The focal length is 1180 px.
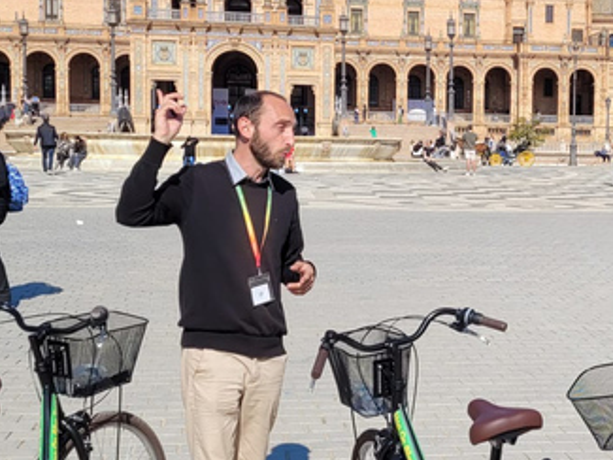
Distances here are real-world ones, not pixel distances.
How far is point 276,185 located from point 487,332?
6.30 m

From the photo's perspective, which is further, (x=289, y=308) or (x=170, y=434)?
(x=289, y=308)

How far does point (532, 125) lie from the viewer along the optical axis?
242ft

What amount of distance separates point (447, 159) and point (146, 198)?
5442 centimetres

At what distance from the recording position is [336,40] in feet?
251

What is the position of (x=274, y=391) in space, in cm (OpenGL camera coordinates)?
(-12, -61, -446)

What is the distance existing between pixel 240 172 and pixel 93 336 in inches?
31.8

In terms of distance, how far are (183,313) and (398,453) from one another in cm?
94

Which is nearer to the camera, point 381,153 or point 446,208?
point 446,208

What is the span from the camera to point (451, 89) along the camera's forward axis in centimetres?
8005

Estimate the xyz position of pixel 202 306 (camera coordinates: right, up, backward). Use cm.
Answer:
(-38, -28, -435)

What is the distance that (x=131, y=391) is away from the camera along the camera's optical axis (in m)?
8.44

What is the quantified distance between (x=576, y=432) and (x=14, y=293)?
7.59m

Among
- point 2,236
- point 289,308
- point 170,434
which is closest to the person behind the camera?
point 170,434

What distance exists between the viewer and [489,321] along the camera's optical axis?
418 cm

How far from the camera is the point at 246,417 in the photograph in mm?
4456

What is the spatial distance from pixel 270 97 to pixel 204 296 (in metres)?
0.77

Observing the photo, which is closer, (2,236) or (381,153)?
(2,236)

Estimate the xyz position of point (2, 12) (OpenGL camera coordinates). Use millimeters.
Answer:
(-19723, 14126, -81221)

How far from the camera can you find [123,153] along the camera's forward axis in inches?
1890

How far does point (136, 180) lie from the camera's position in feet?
14.1

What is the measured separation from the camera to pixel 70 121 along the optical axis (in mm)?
72633

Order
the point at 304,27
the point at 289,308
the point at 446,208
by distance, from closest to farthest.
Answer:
the point at 289,308 → the point at 446,208 → the point at 304,27
